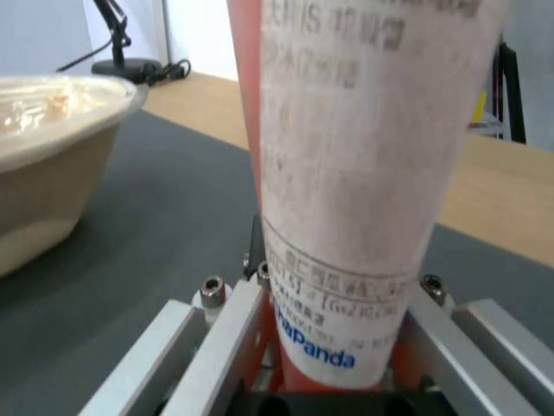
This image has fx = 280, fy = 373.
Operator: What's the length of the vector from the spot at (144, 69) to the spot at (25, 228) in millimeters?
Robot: around 527 millimetres
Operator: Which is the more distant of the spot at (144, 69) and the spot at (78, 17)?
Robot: the spot at (78, 17)
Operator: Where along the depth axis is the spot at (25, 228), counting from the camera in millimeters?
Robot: around 150 millimetres
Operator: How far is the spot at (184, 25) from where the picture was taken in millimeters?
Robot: around 688 millimetres
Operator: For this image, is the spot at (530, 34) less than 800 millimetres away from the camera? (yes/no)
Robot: no
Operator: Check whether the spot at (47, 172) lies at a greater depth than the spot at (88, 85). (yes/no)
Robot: no
